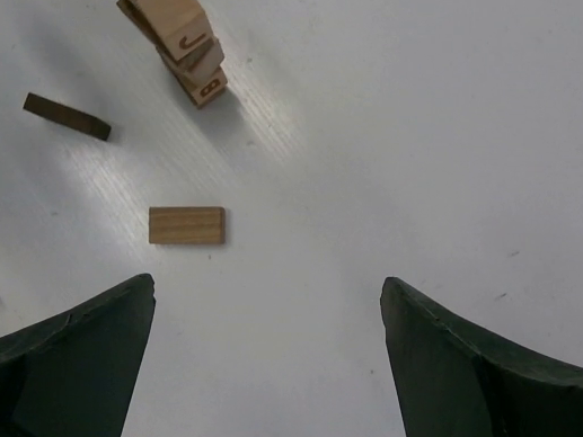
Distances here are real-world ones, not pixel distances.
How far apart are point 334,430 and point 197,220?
206mm

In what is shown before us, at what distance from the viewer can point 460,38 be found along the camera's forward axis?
375mm

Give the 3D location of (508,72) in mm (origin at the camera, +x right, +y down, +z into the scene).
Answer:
(180, -121, 373)

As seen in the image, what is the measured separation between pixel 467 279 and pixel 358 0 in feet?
0.821

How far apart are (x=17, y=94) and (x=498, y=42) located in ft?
1.343

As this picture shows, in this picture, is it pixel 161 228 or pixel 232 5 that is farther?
pixel 232 5

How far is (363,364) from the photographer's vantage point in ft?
1.188

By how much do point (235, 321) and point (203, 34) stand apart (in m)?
0.218

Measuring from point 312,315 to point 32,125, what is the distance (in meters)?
0.287

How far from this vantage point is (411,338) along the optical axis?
11.7 cm

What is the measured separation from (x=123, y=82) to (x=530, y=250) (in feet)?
1.205

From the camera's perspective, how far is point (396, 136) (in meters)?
0.371

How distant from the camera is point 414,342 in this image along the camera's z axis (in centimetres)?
11.3

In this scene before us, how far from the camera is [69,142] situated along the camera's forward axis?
37.2cm

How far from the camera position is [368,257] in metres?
0.366

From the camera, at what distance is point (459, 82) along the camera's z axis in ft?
1.224

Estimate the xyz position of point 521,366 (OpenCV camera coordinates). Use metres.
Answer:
(0.039, 0.025, 0.076)

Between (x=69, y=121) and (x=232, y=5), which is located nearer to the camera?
(x=69, y=121)

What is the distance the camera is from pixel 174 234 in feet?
1.161

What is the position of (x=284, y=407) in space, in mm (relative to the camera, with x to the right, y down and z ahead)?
(-6, 156, 361)
